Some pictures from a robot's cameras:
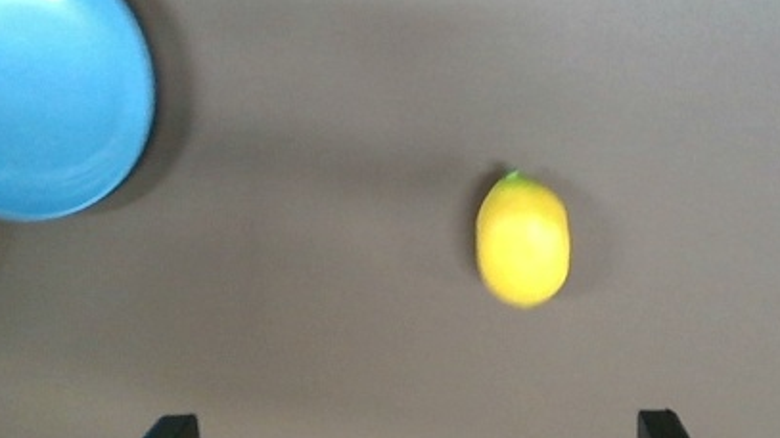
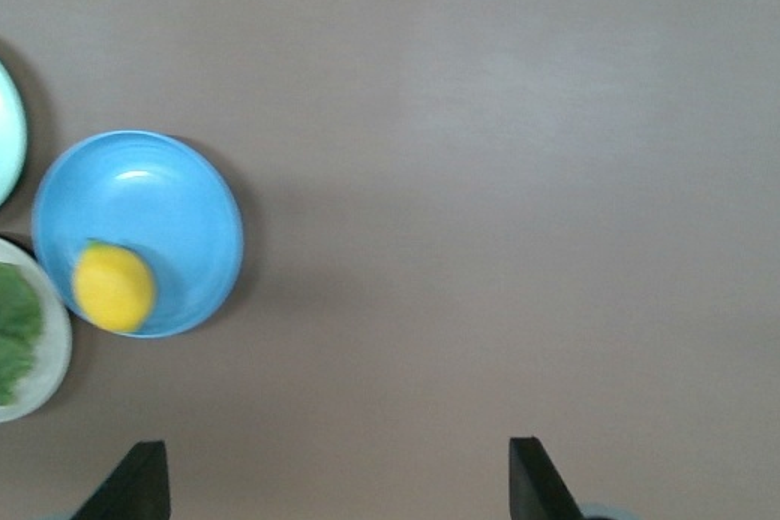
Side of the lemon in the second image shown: left.
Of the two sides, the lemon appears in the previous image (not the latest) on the right.
